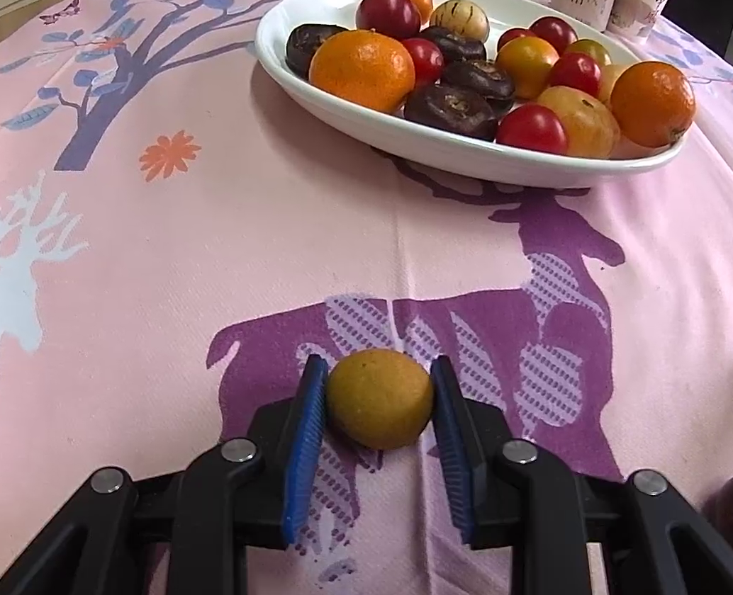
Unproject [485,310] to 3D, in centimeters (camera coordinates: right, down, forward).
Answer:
(4.1, 0.5, 14.8)

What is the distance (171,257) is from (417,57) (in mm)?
153

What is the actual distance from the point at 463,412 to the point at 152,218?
14.3 centimetres

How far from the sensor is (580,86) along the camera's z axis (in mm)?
182

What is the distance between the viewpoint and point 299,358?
135mm

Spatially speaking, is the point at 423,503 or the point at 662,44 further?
the point at 662,44

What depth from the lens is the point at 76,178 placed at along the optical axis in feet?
0.581

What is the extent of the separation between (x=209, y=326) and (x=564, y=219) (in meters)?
0.151

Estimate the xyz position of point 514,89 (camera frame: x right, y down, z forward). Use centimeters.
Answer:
(7.6, -10.5, 19.5)

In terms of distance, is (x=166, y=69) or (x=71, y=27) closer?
(x=166, y=69)

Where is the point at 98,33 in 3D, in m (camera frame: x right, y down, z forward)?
(-0.249, -0.234, 0.288)

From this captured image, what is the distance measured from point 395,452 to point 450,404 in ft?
0.099

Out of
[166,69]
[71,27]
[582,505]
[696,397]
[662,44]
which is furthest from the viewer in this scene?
[662,44]

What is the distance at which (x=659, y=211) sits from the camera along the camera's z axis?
0.608 ft

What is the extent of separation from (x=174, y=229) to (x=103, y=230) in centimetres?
3.4

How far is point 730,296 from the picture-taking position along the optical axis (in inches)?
6.16

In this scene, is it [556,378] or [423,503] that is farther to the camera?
[556,378]

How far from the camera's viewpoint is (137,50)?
25.7 centimetres

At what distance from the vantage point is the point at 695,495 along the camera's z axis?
0.108 metres

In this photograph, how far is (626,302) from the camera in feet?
0.499

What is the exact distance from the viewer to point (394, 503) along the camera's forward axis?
111 mm

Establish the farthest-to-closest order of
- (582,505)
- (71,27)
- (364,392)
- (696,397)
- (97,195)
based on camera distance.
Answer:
(71,27), (97,195), (696,397), (364,392), (582,505)

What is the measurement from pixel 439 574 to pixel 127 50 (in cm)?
36.6
